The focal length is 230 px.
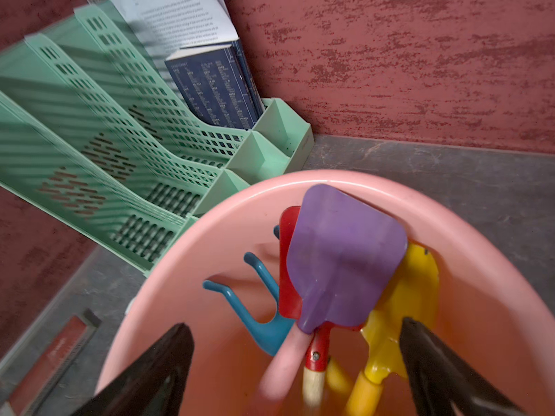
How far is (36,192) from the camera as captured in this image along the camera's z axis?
38.6cm

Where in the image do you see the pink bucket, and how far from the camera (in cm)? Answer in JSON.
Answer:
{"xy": [487, 306], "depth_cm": 10.0}

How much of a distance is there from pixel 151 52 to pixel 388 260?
527 mm

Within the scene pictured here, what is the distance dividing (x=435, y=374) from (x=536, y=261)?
290mm

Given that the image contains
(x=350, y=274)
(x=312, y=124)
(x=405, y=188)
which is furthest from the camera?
(x=312, y=124)

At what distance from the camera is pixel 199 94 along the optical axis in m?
0.41

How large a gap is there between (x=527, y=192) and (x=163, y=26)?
0.58m

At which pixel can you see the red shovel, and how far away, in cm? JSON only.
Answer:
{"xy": [287, 252], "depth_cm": 18.4}

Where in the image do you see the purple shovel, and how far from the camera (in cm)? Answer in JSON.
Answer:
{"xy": [343, 259], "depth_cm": 15.9}

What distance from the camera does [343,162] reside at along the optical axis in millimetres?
402

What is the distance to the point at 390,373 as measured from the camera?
159mm

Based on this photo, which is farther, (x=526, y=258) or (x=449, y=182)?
(x=449, y=182)

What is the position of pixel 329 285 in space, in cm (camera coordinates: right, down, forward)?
(3.8, 5.2, 16.8)

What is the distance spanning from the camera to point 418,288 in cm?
13.4

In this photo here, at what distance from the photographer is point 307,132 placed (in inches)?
16.33

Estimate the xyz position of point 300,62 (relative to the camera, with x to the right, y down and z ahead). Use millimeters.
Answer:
(41, -229, 388)

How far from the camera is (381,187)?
14.0 cm

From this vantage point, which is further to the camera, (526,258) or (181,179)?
(181,179)

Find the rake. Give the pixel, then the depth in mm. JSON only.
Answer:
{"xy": [267, 331], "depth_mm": 199}

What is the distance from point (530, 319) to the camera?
0.09 meters
